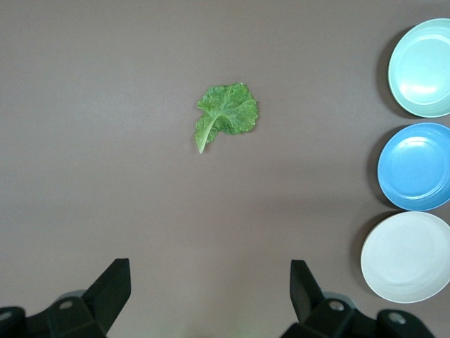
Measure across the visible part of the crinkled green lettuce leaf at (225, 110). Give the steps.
Actual span ≈ 13.8 cm
Edge pixels: (195, 124), (253, 98)
Span in pixels = √((253 - 195)² + (124 - 98)²) = 64 px
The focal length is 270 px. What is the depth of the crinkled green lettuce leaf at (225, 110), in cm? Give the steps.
Depth = focal length × actual span / span in pixels = 270 × 13.8 / 64 = 58.2 cm
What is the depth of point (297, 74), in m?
0.59
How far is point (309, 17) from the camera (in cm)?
57.7
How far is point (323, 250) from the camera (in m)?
0.65
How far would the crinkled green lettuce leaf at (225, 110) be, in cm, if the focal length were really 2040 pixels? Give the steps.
Depth = focal length × actual span / span in pixels = 2040 × 13.8 / 64 = 439.9 cm
